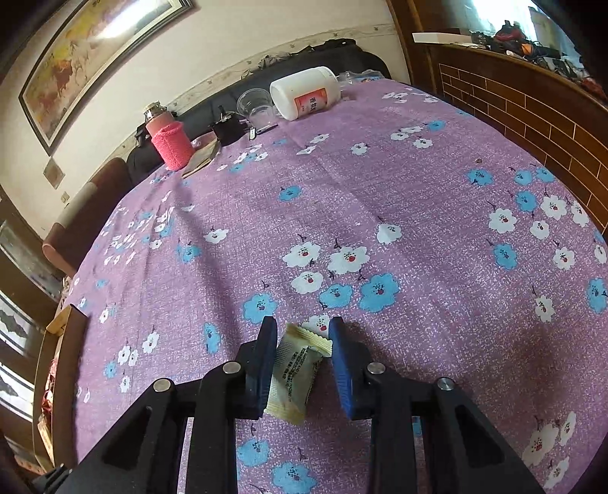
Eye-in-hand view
[request] Give a pixel on a pale yellow snack packet, and its distance along the optical axis in metres.
[reply] (x=295, y=374), 0.106m
[request] i need the depth for the spot at (x=103, y=311)
I need it in metres. Tell me briefly.
[reply] Approximately 0.243m.
